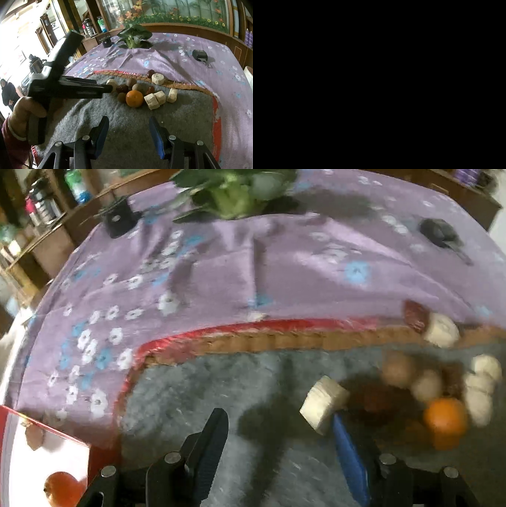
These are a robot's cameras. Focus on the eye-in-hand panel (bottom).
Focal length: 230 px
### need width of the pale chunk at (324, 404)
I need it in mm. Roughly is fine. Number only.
17

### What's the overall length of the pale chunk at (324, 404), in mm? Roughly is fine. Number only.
26

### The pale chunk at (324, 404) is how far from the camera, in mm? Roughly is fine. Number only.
112

